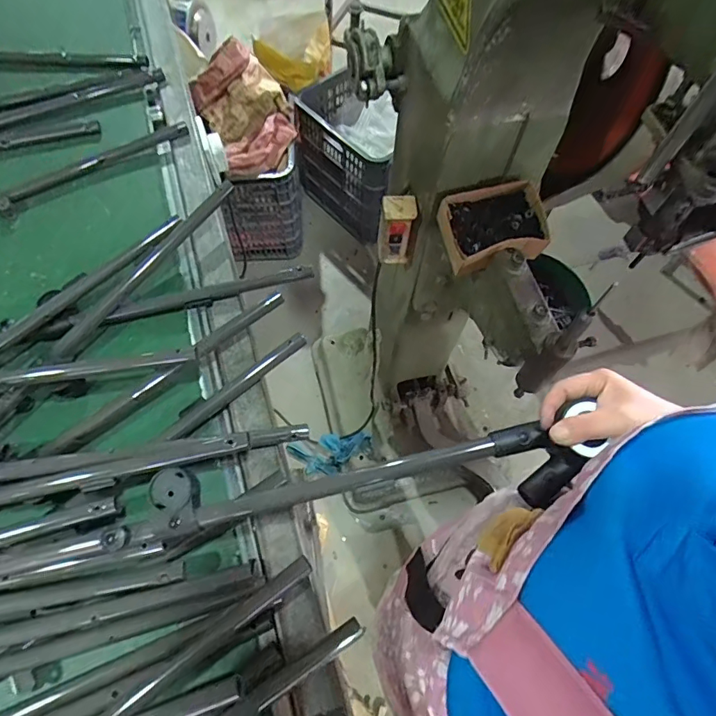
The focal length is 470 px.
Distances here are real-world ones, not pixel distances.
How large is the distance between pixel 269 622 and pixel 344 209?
155.6cm

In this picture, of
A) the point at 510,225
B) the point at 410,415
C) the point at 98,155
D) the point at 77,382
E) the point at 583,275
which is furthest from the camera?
the point at 583,275

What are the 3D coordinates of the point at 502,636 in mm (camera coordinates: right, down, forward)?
(67, 130, 218)

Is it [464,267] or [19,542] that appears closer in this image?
[19,542]

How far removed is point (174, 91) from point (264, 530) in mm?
766

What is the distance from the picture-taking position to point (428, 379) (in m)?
1.31

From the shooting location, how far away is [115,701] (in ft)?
1.40

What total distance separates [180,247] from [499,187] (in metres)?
0.46

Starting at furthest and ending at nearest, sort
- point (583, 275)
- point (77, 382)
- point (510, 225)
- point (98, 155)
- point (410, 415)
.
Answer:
point (583, 275)
point (410, 415)
point (98, 155)
point (510, 225)
point (77, 382)

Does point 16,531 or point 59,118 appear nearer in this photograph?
point 16,531

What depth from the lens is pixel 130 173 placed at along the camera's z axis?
0.77 meters

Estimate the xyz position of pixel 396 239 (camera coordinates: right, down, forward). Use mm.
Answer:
(61, -186, 732)

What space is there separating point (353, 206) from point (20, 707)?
5.225 feet

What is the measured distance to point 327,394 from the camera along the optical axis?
1.45m

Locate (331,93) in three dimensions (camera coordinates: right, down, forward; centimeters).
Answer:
(-9.2, -91.3, 161.4)

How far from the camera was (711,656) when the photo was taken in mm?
171

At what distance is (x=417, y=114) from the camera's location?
0.66m

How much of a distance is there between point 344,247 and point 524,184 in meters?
1.21

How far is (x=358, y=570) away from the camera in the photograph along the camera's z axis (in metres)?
1.27

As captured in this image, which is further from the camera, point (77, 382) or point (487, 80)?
point (77, 382)

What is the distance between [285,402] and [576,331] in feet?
3.67

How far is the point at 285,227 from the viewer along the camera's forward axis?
5.303 ft

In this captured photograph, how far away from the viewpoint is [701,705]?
0.535 feet
